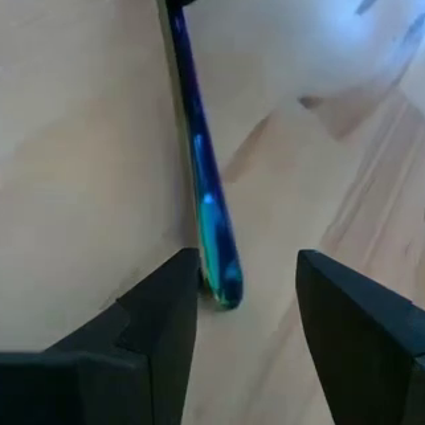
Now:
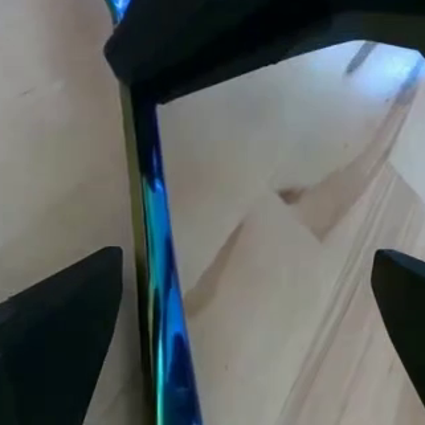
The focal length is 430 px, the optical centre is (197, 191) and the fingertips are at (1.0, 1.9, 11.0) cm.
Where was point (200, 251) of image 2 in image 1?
[233, 133]
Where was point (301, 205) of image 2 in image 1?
[319, 111]
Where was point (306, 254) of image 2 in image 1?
[325, 150]
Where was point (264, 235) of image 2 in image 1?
[287, 130]
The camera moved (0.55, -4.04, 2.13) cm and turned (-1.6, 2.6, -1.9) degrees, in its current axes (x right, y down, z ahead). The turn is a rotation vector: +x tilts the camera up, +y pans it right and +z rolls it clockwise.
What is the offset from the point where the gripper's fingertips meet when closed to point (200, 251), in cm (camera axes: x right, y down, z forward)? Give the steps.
Match in image 1: (233, 133)
Lens distortion: small
Corrected for the turn = (233, 133) rotated by (1.6, -2.6, 1.9) degrees = (216, 122)
Disparity in y = 122 - 251 = -129 px
Pixels from centre = 122 - 191 = -69 px
Depth = (focal length * move down - pixels from centre * move ahead) / disparity = (430 * (-4.04) - (-69) * 2.13) / (-129) = (-1737.2 - (-146.97)) / (-129) = -1590.23 / (-129) = 12.3 cm
Right of the camera = (x - centre x) * depth / focal length = (200 - 197) * 12.3 / 430 = 0.1 cm
Down from the camera = (y - centre y) * depth / focal length = (251 - 191) * 12.3 / 430 = 1.7 cm
Offset = (right, down, depth) - fingertips = (0.1, 1.7, 12.3) - (1.0, 1.9, 11.0) = (-0.9, -0.2, 1.3) cm
Would closing now pinch that exact spot? maybe
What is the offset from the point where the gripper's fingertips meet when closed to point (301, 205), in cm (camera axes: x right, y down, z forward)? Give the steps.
Match in image 1: (319, 111)
Lens distortion: small
Corrected for the turn = (319, 111) rotated by (1.6, -2.6, 1.9) degrees = (302, 103)
Disparity in y = 103 - 205 = -102 px
Pixels from centre = 103 - 191 = -88 px
Depth = (focal length * move down - pixels from centre * move ahead) / disparity = (430 * (-4.04) - (-88) * 2.13) / (-102) = (-1737.2 - (-187.44)) / (-102) = -1549.76 / (-102) = 15.2 cm
Right of the camera = (x - centre x) * depth / focal length = (301 - 197) * 15.2 / 430 = 3.7 cm
Down from the camera = (y - centre y) * depth / focal length = (205 - 191) * 15.2 / 430 = 0.5 cm
Offset = (right, down, depth) - fingertips = (3.7, 0.5, 15.2) - (1.0, 1.9, 11.0) = (2.7, -1.4, 4.2) cm
Would closing now pinch that exact spot? no
